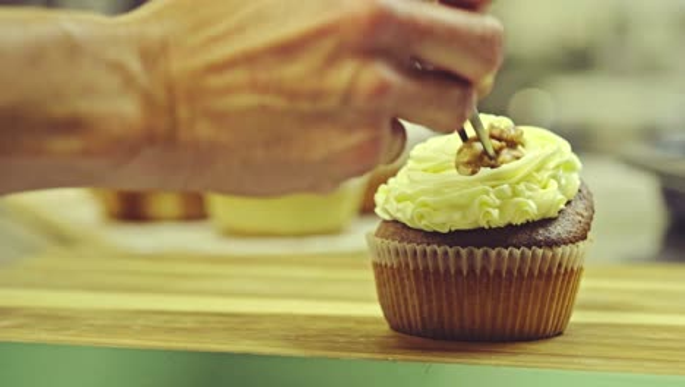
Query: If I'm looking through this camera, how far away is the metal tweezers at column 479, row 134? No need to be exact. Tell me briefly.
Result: Maybe 534 millimeters.
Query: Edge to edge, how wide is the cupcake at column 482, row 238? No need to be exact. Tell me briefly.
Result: Close to 73 millimeters.
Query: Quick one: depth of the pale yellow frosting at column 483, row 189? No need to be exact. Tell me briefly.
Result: 545 millimeters.
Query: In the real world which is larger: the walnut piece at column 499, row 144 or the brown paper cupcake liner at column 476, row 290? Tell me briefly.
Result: Probably the brown paper cupcake liner.
